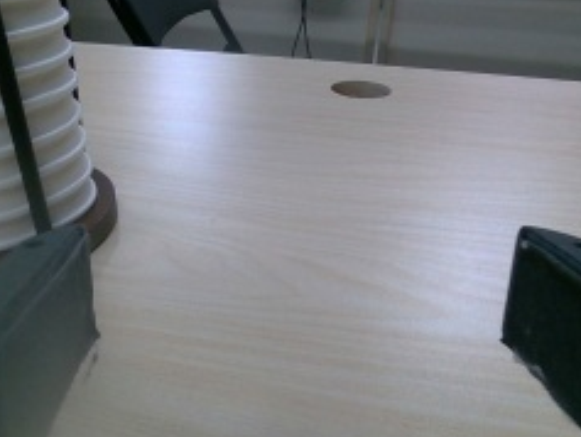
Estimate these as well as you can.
**Question:** camera distance: the surface at (329, 276) less than the surface at (444, 352)? Format: JSON
**Answer:** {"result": false}

**Question:** Depth of the surface at (547, 401) from the viewer, in cm? Format: JSON
**Answer:** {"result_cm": 17.2}

**Question:** Say the depth of the surface at (278, 101). (Unit: cm) Format: JSON
**Answer:** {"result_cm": 41.6}

**Question:** Depth reading at the surface at (15, 20), in cm? Format: JSON
**Answer:** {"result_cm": 17.8}

**Question:** Please tell me the depth of the surface at (42, 180) as seen from the camera. (Unit: cm) Format: JSON
**Answer:** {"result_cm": 20.6}

**Question:** In this picture, how far from the camera is the surface at (405, 60), in cm? Format: JSON
**Answer:** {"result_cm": 163.9}

**Question:** Distance between the surface at (329, 276) and the surface at (547, 401) please
(Unit: cm) Format: JSON
**Answer:** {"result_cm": 8.9}

**Question:** Work out how far the surface at (278, 101) is from the surface at (444, 352). (Unit: cm) Format: JSON
**Answer:** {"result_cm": 27.3}

